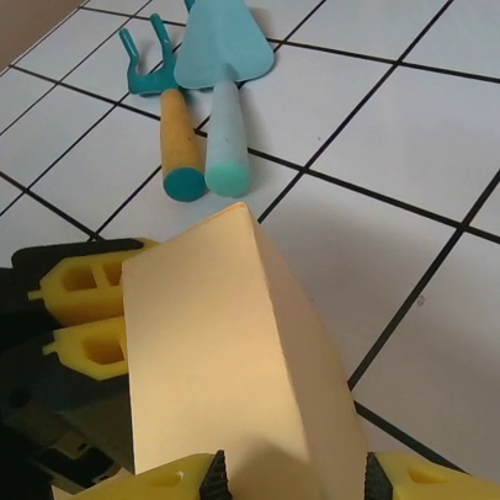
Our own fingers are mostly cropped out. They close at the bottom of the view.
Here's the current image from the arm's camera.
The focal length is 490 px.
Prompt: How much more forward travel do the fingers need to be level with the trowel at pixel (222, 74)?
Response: Still 31.0 centimetres.

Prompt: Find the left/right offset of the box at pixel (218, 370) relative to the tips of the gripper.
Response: 1.7 centimetres left, more or less.

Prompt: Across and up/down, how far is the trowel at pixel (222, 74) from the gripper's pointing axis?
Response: Go 4.8 centimetres left and 6.3 centimetres up.

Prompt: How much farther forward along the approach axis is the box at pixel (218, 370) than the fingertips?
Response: Approximately 2.4 centimetres.

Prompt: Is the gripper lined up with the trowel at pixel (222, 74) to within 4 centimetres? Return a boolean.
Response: False

